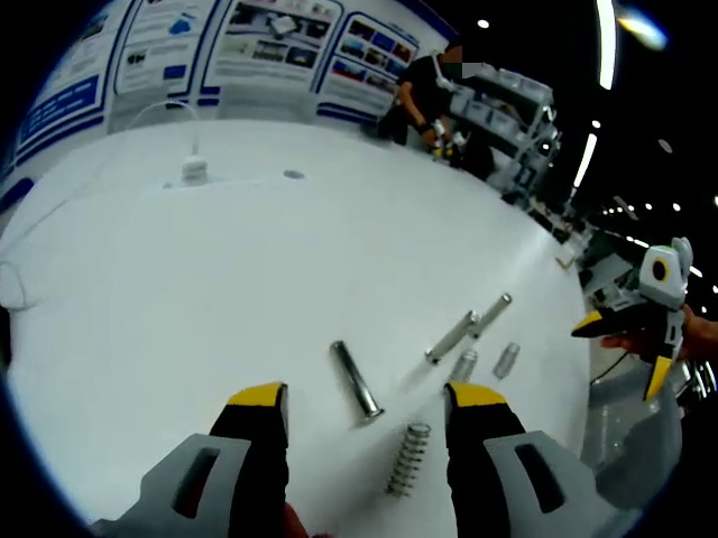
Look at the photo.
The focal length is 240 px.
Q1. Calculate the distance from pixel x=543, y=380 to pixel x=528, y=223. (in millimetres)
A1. around 1136 millimetres

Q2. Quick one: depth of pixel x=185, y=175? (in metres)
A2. around 0.225 metres

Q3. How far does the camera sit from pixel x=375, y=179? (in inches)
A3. around 19.2 inches

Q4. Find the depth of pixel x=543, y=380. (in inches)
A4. around 8.1 inches

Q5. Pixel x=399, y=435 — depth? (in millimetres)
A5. around 128 millimetres

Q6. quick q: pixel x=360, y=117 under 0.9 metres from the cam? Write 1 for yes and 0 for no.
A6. 0

